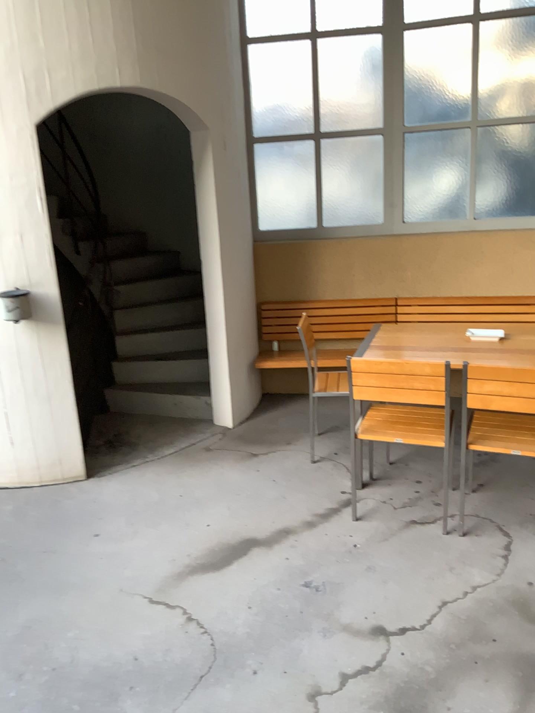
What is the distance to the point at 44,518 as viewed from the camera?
306cm

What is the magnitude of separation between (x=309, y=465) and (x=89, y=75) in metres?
2.48

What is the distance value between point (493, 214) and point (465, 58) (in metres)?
1.11

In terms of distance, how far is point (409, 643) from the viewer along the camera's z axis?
210cm

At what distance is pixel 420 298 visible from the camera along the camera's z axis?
4488mm

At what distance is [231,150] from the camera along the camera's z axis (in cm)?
423

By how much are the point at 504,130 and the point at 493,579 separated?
3.20 m

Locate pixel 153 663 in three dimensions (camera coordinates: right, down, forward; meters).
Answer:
(-0.39, 1.09, 2.06)

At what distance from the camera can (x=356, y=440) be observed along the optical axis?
303 centimetres

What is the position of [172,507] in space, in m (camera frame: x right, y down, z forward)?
(-0.49, 0.84, 3.12)

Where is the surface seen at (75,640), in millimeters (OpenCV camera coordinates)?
(-704, 1077, 2182)

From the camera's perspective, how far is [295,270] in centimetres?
462

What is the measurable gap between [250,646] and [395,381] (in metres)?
1.25

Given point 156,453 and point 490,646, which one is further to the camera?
point 156,453

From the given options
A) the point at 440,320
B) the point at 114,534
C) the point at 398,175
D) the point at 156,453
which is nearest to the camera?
the point at 114,534

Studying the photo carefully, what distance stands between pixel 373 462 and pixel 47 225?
2.34 metres

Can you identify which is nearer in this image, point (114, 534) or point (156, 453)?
point (114, 534)

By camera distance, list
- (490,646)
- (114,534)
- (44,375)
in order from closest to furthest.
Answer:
(490,646) → (114,534) → (44,375)

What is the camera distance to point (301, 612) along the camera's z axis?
2270mm

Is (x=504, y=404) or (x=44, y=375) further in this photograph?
(x=44, y=375)

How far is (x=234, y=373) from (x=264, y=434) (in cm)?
52

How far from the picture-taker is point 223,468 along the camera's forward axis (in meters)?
3.58

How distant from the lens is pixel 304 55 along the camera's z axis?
439 centimetres
